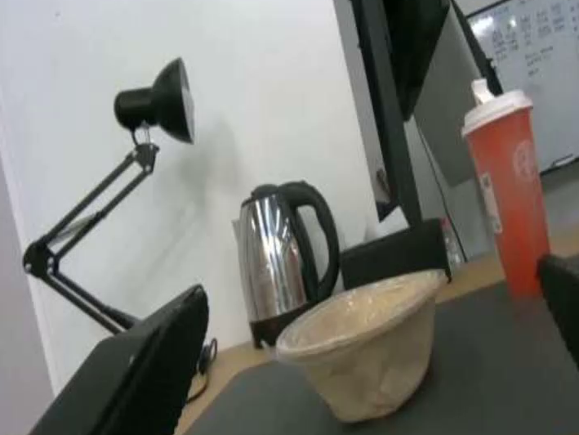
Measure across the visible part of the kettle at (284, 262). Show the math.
Real span ≈ 19.5 cm
Opposite edges: (240, 269), (338, 255)
Span in pixels = √((338 − 240)² + (269 − 255)²) = 99 px
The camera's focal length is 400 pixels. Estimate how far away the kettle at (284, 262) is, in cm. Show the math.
Distance = focal length × real span / span in pixels = 400 × 19.5 / 99 = 78.8 cm
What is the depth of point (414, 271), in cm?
75.5
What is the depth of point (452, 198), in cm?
288.7
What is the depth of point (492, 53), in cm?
252.7
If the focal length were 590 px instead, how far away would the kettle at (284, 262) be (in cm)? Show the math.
Distance = focal length × real span / span in pixels = 590 × 19.5 / 99 = 116.2 cm
